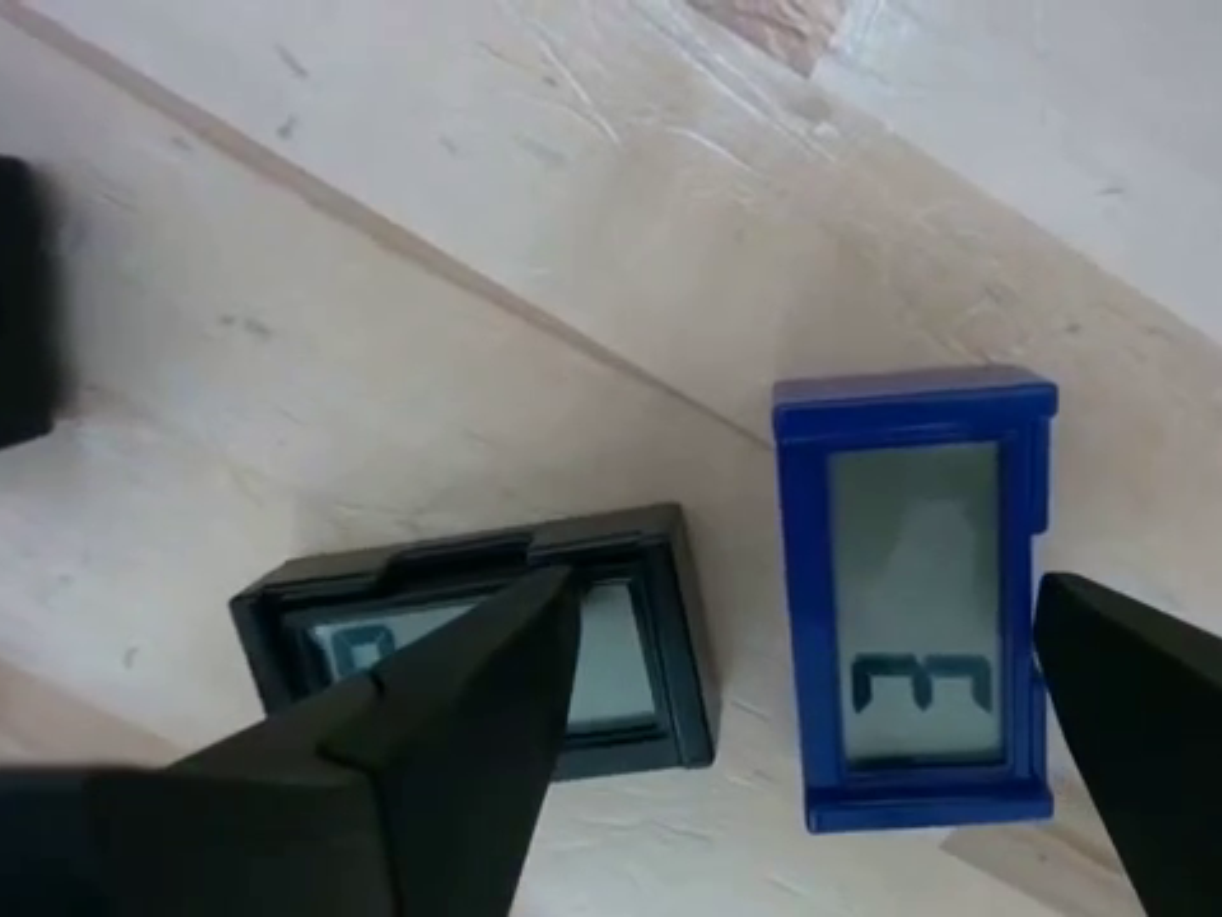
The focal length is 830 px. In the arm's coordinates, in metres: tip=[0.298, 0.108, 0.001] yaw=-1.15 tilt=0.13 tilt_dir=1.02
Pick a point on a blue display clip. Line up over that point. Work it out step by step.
Blue display clip: pixel (912, 447)
Spot straight below the gripper: (814, 602)
Gap right in the image ≈ 0.011 m
Gap up in the image ≈ 0.021 m
Image right, in the arm's axes = (cos(yaw), sin(yaw)) = (cos(-1.15), sin(-1.15)) = (0.408, -0.913)
Image up, in the arm's axes = (-sin(yaw), cos(yaw)) = (0.913, 0.408)
Move = gap right × image right + gap up × image up = 0.011 × (0.408, -0.913) + 0.021 × (0.913, 0.408) = (0.024, -0.001) m
Target = tip + move = (0.298, 0.108) + (0.024, -0.001) = (0.322, 0.107) m
Distance to move = √(0.024² + (-0.001)²) = 0.024 m
Lined up before the move (within 0.02 m)? 0.024 ≥ 0.02, so no
